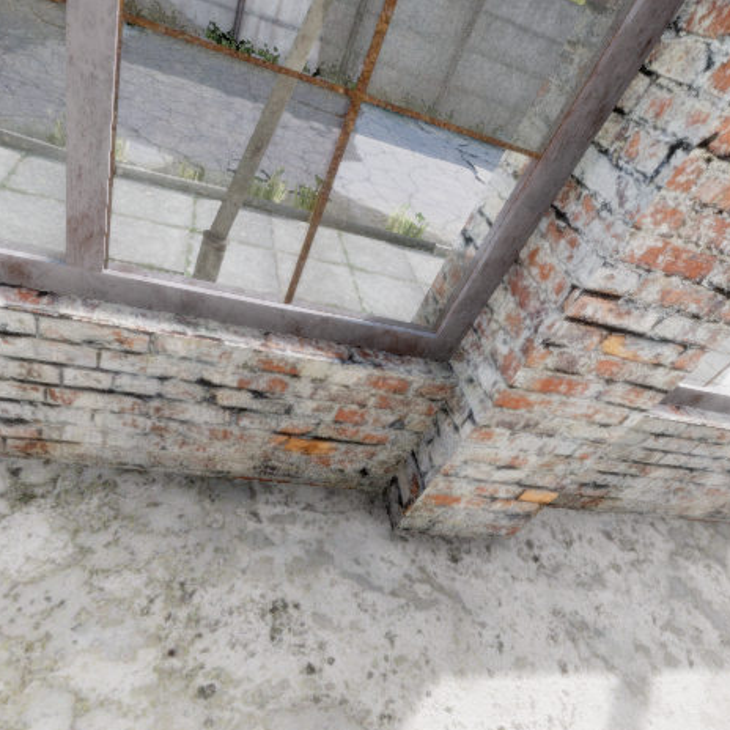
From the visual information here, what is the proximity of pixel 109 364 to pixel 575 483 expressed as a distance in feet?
7.11

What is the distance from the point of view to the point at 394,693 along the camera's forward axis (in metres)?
1.67

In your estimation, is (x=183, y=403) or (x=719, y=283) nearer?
(x=719, y=283)

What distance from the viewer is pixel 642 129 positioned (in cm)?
135

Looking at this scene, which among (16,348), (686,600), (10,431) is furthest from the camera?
(686,600)

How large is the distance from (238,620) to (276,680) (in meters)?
0.22

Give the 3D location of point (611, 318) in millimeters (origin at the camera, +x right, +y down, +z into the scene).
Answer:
(694, -131, 1535)

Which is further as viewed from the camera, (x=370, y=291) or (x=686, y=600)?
(x=370, y=291)

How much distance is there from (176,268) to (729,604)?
491 cm

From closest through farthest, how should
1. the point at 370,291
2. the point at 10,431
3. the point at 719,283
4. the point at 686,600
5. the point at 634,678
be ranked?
1. the point at 719,283
2. the point at 10,431
3. the point at 634,678
4. the point at 686,600
5. the point at 370,291

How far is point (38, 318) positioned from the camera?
1.37m

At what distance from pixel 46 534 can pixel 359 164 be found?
9.45 metres

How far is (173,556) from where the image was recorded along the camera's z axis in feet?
5.57

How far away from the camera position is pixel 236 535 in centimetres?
185

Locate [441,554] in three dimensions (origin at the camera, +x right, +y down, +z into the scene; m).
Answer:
(0.31, 0.81, 2.17)

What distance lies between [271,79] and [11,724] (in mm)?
13939

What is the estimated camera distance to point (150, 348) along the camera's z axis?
4.98 ft

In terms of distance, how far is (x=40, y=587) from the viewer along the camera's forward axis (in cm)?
145

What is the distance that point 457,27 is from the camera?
14.3 metres

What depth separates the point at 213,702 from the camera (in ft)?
4.70

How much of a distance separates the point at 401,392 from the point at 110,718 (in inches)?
52.6

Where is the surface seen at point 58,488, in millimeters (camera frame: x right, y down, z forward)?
(-1113, 449, 1704)
